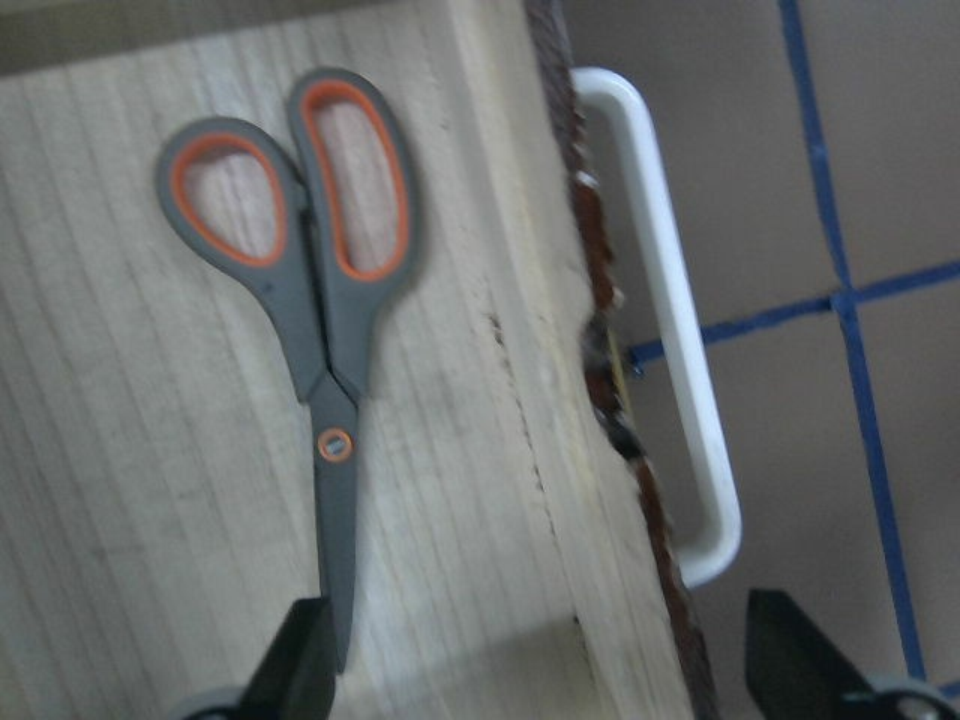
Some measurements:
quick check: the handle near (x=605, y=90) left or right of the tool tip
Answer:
Right
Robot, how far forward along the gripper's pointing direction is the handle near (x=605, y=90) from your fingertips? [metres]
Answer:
Approximately 0.056 metres
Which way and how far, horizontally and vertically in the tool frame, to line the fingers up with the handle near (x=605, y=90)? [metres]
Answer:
0.024 metres to the right, 0.133 metres up
